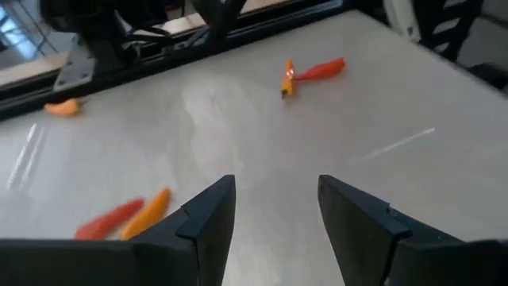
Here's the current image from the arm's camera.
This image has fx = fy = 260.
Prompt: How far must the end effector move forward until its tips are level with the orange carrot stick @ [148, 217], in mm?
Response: Approx. 69 mm.

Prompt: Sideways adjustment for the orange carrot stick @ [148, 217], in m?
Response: Left 0.093 m.

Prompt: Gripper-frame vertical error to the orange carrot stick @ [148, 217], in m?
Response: Down 0.063 m.

